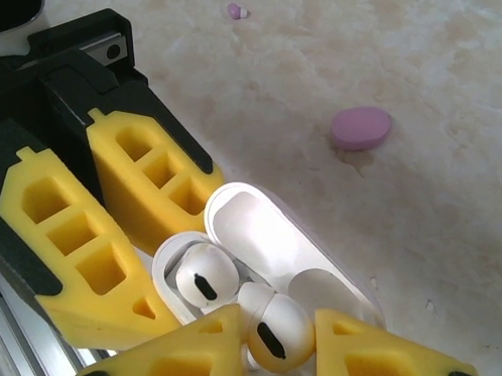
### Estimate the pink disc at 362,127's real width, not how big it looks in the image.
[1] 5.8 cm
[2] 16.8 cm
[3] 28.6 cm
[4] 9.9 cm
[1] 5.8 cm

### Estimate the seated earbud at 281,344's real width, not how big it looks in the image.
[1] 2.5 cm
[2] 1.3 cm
[2] 1.3 cm

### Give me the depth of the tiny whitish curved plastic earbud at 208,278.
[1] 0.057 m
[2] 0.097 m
[2] 0.097 m

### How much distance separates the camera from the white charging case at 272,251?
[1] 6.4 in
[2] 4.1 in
[2] 4.1 in

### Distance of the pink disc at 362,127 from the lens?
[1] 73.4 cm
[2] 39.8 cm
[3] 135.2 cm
[2] 39.8 cm

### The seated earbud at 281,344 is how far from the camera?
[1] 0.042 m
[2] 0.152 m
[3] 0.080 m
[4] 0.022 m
[3] 0.080 m

